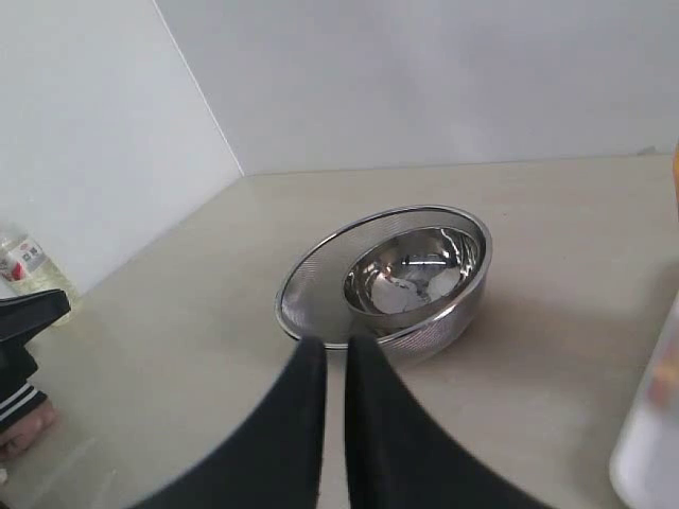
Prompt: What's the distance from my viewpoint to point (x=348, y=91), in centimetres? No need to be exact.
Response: 86 centimetres.

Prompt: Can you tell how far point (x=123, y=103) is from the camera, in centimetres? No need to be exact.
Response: 98 centimetres.

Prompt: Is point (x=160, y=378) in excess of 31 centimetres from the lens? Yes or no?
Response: Yes.

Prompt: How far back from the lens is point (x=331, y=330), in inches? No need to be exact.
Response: 20 inches.

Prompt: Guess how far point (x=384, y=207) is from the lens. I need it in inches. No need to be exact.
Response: 31 inches.

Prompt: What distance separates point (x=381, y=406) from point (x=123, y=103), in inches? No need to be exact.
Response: 40 inches.

